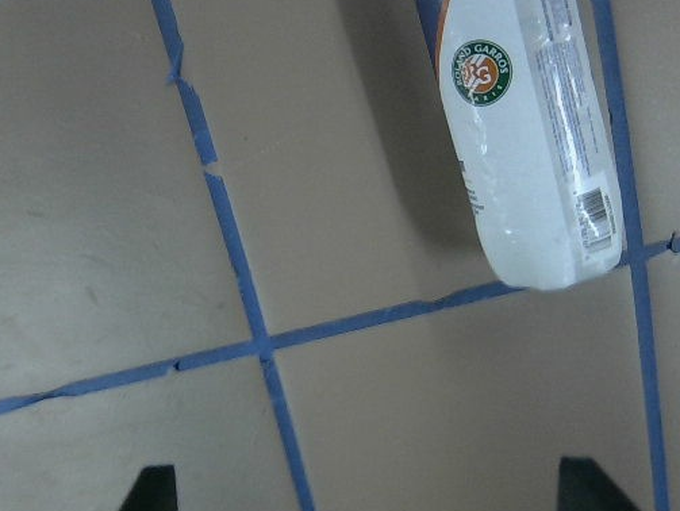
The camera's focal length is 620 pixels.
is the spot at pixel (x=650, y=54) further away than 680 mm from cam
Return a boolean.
false

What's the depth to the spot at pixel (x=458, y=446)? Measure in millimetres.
approximately 424 mm

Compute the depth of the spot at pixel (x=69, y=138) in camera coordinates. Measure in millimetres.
approximately 355 mm

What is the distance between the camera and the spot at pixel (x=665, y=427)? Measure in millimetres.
approximately 428 mm

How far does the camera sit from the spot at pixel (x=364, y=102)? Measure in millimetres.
approximately 358 mm

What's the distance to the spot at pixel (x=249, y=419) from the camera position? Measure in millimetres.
approximately 410 mm

